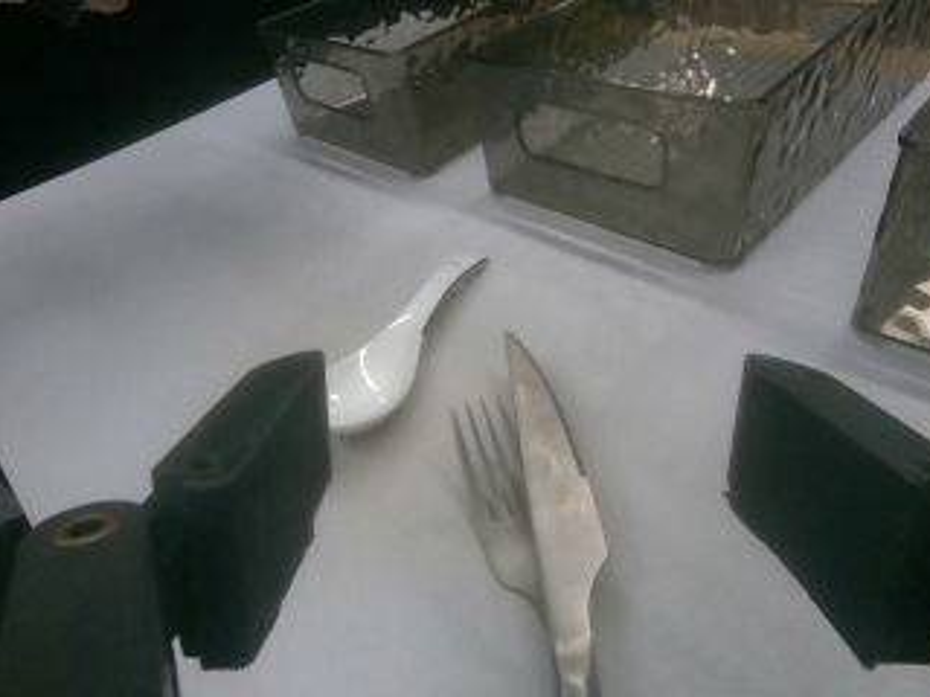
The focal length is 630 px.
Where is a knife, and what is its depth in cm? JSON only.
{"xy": [571, 541], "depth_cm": 18.1}
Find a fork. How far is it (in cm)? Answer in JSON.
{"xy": [489, 466], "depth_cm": 22.5}
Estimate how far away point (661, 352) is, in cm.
25.2
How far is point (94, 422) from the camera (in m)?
0.277
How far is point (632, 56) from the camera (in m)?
0.411
